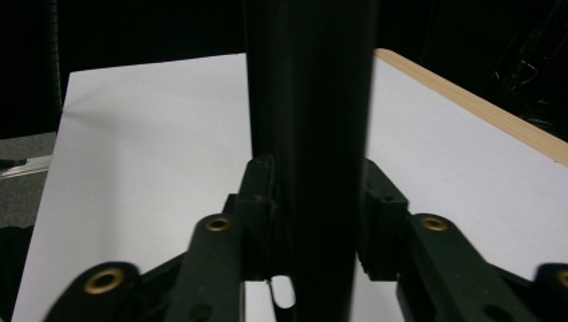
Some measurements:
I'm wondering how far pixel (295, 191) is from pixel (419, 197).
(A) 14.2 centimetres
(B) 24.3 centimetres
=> B
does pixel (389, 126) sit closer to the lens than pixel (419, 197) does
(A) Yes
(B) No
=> B
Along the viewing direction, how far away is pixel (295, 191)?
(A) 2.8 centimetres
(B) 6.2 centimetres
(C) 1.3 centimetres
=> B
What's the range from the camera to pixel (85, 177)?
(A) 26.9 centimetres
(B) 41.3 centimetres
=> A
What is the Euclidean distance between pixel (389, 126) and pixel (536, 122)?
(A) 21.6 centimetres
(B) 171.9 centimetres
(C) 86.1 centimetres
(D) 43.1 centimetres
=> B
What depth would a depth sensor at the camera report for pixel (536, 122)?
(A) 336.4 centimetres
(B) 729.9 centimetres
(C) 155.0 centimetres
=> C
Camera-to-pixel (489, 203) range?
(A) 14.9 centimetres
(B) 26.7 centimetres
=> B
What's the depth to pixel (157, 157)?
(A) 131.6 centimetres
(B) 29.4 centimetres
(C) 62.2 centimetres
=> B
